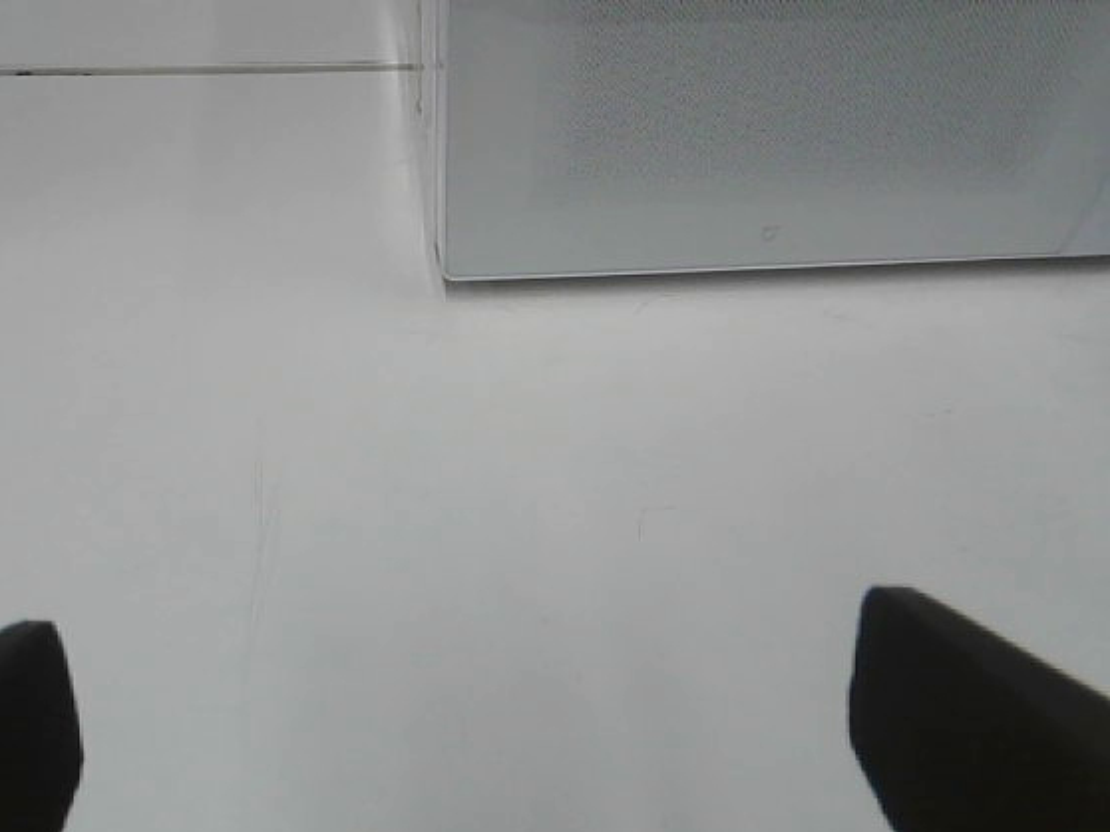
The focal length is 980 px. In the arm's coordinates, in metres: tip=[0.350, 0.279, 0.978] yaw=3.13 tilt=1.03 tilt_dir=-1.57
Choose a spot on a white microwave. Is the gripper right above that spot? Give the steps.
White microwave: pixel (613, 138)
Where the gripper would land: below the picture
Error right in the picture ≈ 0.072 m
Error up in the picture ≈ 0.356 m
Picture right, in the arm's axes = (cos(yaw), sin(yaw)) = (cos(3.13), sin(3.13)) = (-1.000, 0.012)
Picture up, in the arm's axes = (-sin(yaw), cos(yaw)) = (-0.012, -1.000)
Move = error right × picture right + error up × picture up = 0.072 × (-1.000, 0.012) + 0.356 × (-0.012, -1.000) = (-0.076, -0.355) m
New position = tip + move = (0.350, 0.279) + (-0.076, -0.355) = (0.274, -0.076) m
Distance to move = √((-0.076)² + (-0.355)²) = 0.363 m
Lined up (within 0.02 m)? 0.363 ≥ 0.02, so no
